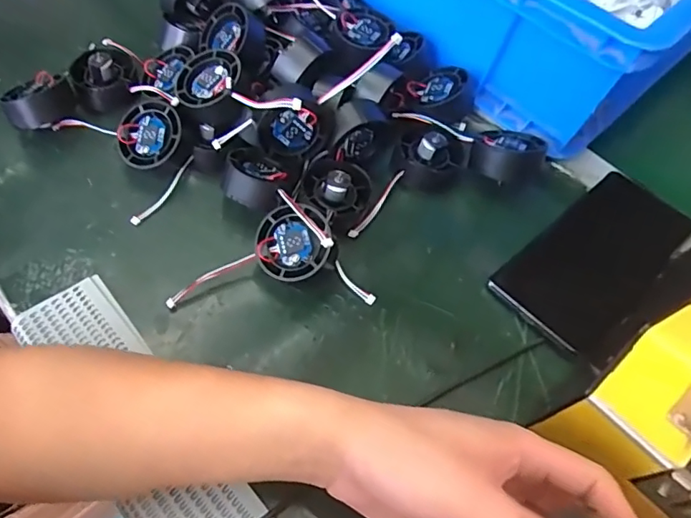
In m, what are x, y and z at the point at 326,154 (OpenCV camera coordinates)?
(-0.016, -0.080, 0.409)

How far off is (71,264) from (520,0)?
375 mm

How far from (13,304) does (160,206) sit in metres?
0.122

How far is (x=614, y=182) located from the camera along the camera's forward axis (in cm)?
46.0

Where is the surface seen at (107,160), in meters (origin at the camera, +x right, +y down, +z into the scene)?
(-0.187, -0.077, 0.397)

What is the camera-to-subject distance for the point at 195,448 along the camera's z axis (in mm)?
251

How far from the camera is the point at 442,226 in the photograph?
1.391ft

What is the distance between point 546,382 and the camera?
14.50 inches

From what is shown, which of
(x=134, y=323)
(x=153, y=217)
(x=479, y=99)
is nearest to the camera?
(x=134, y=323)

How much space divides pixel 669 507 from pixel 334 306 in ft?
0.677

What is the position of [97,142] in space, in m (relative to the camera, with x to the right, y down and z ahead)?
(-0.196, -0.093, 0.401)

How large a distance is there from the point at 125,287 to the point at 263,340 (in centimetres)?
10.3

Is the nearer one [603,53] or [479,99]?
[603,53]

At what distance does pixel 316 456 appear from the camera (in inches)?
10.02

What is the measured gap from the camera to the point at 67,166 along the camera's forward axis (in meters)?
0.387

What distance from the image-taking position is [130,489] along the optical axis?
26.2 centimetres

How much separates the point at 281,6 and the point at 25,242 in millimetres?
292

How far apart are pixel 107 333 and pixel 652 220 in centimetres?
40.2

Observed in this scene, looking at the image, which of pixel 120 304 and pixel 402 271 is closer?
pixel 120 304

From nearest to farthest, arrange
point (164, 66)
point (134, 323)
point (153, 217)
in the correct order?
1. point (134, 323)
2. point (153, 217)
3. point (164, 66)

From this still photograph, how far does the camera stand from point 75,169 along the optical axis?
387 millimetres

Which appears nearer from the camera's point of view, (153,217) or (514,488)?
(514,488)

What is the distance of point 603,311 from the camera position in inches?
15.52
